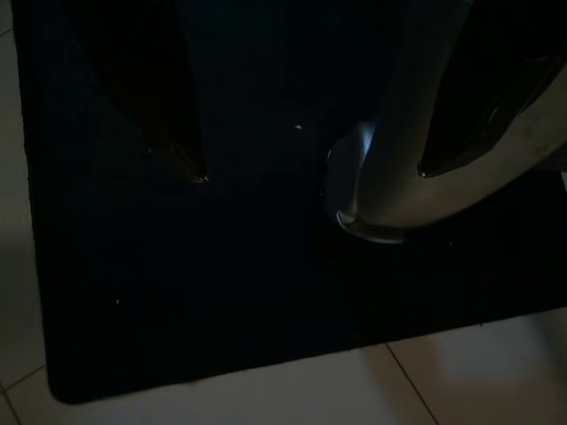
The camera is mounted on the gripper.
Q: closer one? point x=526, y=78 / point x=397, y=371
Tell me briefly.
A: Between point x=526, y=78 and point x=397, y=371, the lens is nearest to point x=526, y=78.
Q: At what distance from the camera does point x=458, y=160 appear (inches)? Tell me briefly.
A: The depth of point x=458, y=160 is 3.6 inches.
Q: distance point x=458, y=160 and point x=478, y=149
I need it in inches. Tell me briefly.
A: The distance of point x=458, y=160 from point x=478, y=149 is about 0.3 inches.
Q: Is it point x=552, y=76 or point x=395, y=364 that's farther from the camera? Tell me briefly.
A: Looking at point x=552, y=76 and point x=395, y=364, the one further back is point x=395, y=364.
